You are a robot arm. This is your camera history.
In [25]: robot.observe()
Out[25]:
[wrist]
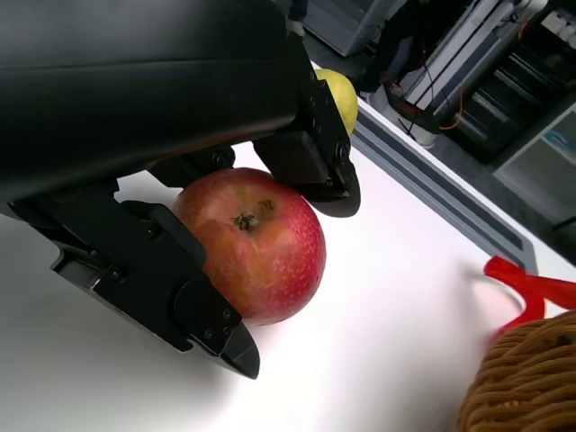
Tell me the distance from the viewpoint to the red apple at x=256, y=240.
12.6 cm
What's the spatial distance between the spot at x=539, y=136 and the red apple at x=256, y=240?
351.8 cm
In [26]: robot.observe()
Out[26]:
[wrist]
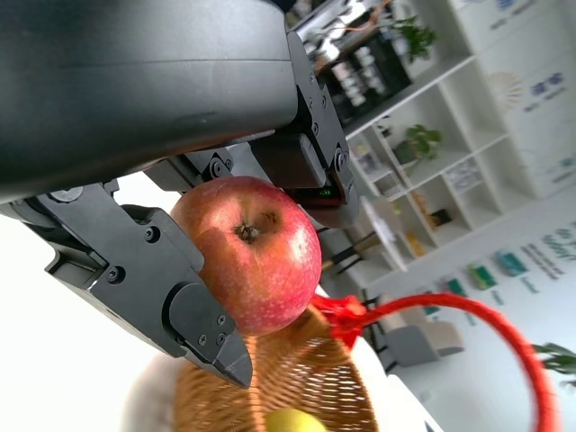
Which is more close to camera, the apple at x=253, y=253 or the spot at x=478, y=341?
the apple at x=253, y=253
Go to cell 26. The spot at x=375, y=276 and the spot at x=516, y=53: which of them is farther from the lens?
the spot at x=375, y=276
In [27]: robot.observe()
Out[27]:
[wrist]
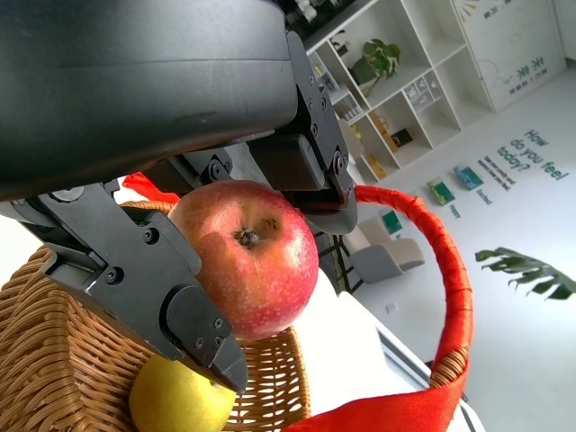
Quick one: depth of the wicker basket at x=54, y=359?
13.9 cm
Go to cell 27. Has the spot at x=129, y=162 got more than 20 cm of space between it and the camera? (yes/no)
no
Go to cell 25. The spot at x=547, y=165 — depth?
295.2 cm
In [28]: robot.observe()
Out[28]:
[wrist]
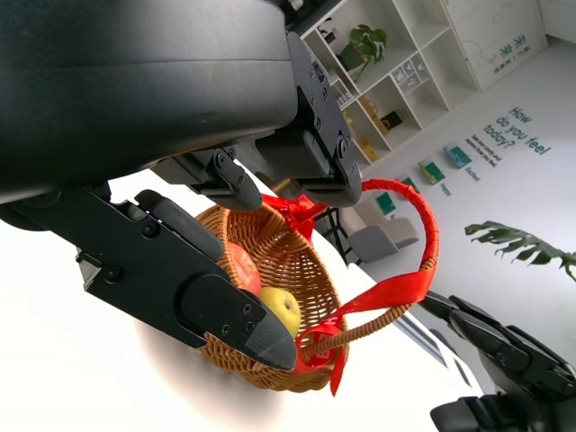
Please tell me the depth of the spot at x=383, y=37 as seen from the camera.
343.7 cm
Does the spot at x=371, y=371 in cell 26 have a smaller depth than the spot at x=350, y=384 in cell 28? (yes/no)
no
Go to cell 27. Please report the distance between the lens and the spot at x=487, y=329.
230.7 cm
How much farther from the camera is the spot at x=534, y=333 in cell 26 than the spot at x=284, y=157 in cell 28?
241.3 cm
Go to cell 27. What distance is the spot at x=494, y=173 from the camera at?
306.0 cm
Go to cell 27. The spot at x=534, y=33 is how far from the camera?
312.1 cm
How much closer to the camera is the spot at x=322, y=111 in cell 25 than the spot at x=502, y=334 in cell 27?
211.7 cm
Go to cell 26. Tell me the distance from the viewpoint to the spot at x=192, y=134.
7.2 cm
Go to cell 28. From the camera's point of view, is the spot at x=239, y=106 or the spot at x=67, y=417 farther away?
the spot at x=67, y=417
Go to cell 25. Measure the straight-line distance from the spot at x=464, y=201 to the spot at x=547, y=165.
323.4 cm
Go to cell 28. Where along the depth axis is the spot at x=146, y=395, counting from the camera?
25.5 cm
